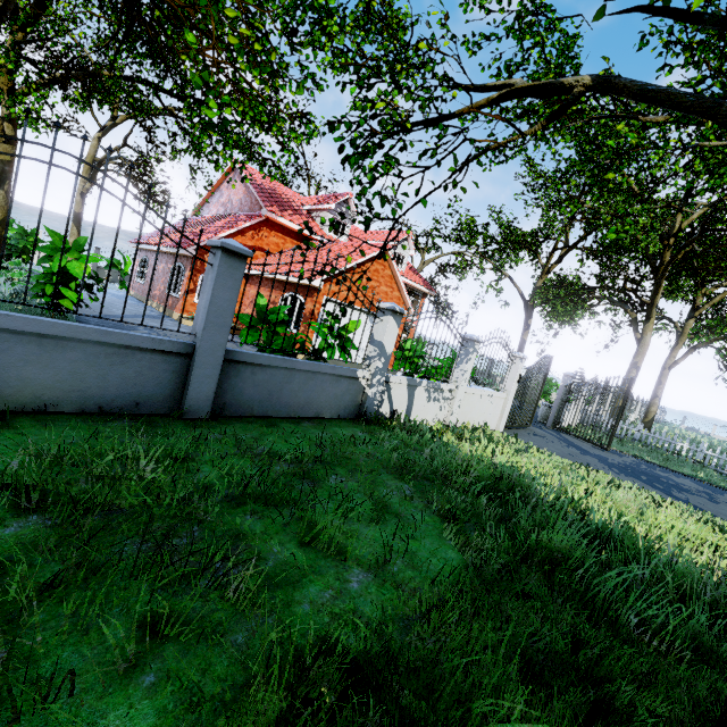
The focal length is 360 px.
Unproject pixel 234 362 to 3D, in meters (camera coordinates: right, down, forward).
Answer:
(-1.79, -0.01, 5.04)

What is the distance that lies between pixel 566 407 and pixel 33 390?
18.8m

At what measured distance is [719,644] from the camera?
9.23ft

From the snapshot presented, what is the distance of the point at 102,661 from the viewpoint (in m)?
1.58

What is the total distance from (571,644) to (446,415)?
700 centimetres

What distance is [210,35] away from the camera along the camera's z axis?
7645 mm

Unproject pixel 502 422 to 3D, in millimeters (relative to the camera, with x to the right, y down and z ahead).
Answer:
(4516, 1899, 11797)

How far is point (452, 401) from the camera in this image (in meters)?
9.36

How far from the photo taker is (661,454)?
1738 centimetres

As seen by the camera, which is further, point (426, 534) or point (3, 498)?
point (426, 534)

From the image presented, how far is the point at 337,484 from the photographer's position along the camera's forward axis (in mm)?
3953

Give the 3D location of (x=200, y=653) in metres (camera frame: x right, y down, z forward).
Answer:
(-0.78, 1.38, 1.73)

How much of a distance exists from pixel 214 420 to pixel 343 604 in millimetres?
3223

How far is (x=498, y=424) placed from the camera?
11812 mm

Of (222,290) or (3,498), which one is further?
(222,290)

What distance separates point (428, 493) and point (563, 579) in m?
1.60

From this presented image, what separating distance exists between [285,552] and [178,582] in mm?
648

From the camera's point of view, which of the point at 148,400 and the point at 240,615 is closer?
the point at 240,615

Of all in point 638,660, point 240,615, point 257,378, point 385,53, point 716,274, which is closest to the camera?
point 240,615

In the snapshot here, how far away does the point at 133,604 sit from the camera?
1834 mm

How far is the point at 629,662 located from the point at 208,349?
15.8 feet

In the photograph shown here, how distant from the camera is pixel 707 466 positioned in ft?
51.9

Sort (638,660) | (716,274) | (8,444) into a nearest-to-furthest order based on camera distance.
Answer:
(638,660) < (8,444) < (716,274)
